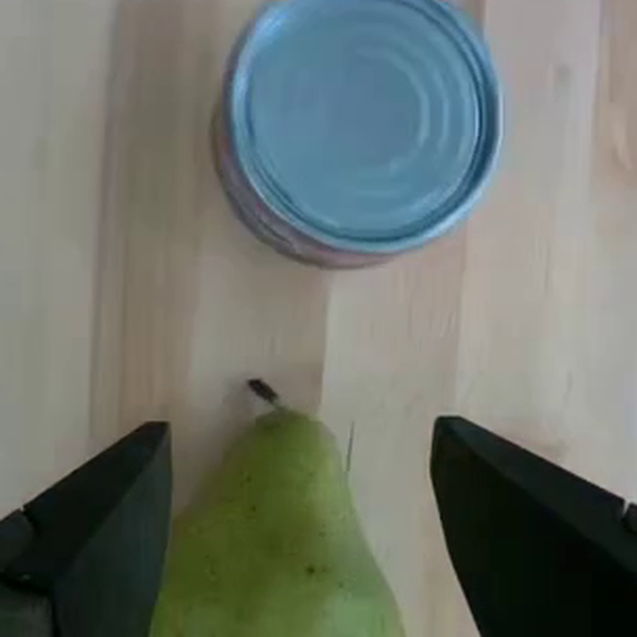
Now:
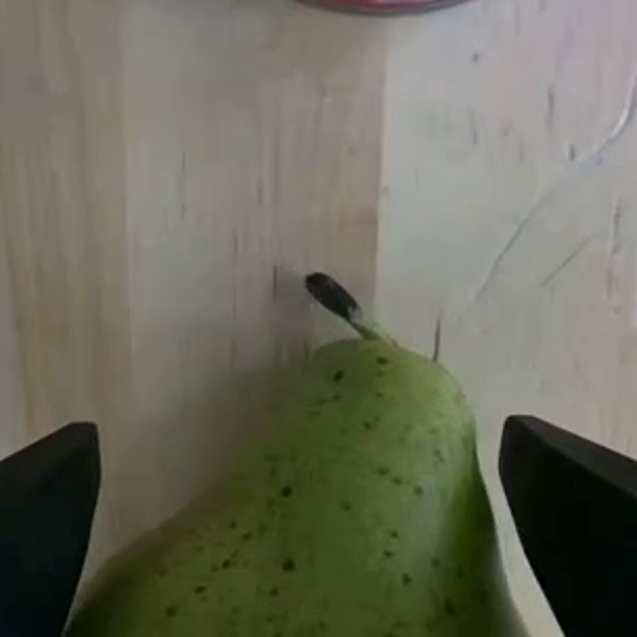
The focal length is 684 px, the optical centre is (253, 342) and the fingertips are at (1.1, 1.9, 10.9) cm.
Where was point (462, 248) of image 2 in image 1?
[365, 388]
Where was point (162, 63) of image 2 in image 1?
[219, 283]
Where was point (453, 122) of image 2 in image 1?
[361, 325]
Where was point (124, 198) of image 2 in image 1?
[190, 349]
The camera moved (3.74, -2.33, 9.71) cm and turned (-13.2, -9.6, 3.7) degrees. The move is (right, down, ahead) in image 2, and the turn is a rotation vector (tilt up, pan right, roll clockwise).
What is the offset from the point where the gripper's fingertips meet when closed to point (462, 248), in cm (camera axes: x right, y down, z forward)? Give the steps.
In image 1: (365, 388)
Lens distortion: small
With the camera's turn undone = (365, 388) rotated by (13.2, 9.6, -3.7) degrees = (488, 216)
Shift in y = 216 − 248 = -32 px
Pixels from centre = 216 − 342 = -126 px
Depth = (focal length × move down − pixels from centre × move ahead) ÷ shift = (684 × (-2.33) − (-126) × 9.71) ÷ (-32) = (-1593.72 − (-1223.46)) ÷ (-32) = -370.26 ÷ (-32) = 11.6 cm
Right of the camera = (x − centre x) × depth ÷ focal length = (462 − 253) × 11.6 ÷ 684 = 3.5 cm
Down from the camera = (y − centre y) × depth ÷ focal length = (248 − 342) × 11.6 ÷ 684 = -1.6 cm
Offset = (right, down, depth) − fingertips = (3.5, -1.6, 11.6) − (1.1, 1.9, 10.9) = (2.4, -3.5, 0.7) cm
Between the fingers? no
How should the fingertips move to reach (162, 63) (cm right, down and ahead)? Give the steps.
In image 1: (219, 283)
Lens distortion: small
With the camera's turn undone = (219, 283) rotated by (13.2, 9.6, -3.7) degrees = (326, 116)
Shift in x = 326 − 162 = 164 px
Pixels from centre = 326 − 253 = 73 px
Depth = (focal length × move right − pixels from centre × move ahead) ÷ shift = (684 × 3.74 − 73 × 9.71) ÷ 164 = (2558.16 − 708.83) ÷ 164 = 1849.33 ÷ 164 = 11.3 cm
Right of the camera = (x − centre x) × depth ÷ focal length = (162 − 253) × 11.3 ÷ 684 = -1.5 cm
Down from the camera = (y − centre y) × depth ÷ focal length = (63 − 342) × 11.3 ÷ 684 = -4.6 cm
Offset = (right, down, depth) − fingertips = (-1.5, -4.6, 11.3) − (1.1, 1.9, 10.9) = (-2.6, -6.5, 0.4) cm
Between the fingers? no
